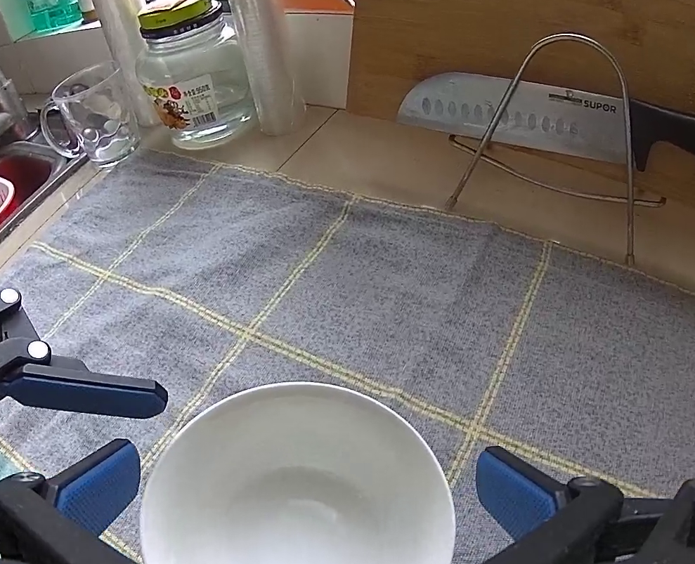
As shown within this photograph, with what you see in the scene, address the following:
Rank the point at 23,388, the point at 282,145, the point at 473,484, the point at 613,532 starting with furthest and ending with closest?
1. the point at 282,145
2. the point at 473,484
3. the point at 23,388
4. the point at 613,532

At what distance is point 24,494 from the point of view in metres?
0.071

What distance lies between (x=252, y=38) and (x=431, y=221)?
0.773ft

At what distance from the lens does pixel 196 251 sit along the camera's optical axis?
0.383 m

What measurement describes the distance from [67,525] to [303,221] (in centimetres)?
33.9

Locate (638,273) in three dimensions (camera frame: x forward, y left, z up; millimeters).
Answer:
(330, -207, 10)

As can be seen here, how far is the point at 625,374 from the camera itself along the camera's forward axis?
0.280 meters

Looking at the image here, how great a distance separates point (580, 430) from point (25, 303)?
42.1 cm

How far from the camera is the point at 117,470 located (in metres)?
0.105

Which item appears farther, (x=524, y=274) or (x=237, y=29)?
(x=237, y=29)

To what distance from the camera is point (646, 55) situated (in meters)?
0.281

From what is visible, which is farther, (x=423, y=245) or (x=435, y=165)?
(x=435, y=165)

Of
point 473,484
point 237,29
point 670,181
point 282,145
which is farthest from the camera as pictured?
point 282,145

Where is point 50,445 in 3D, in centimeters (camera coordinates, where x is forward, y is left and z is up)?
(27.6, 18.5, -10.0)

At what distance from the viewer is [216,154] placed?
494mm

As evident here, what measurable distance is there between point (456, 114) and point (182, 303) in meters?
0.236

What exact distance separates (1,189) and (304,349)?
48.6 cm

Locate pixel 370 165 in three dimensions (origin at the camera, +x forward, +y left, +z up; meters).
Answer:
(0.450, -0.021, 0.102)

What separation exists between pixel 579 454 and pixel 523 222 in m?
0.186

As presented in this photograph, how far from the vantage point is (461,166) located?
1.423 ft

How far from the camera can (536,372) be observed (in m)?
0.290

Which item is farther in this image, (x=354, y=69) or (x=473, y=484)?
(x=354, y=69)

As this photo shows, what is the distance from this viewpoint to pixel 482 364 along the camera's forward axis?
29.8 centimetres
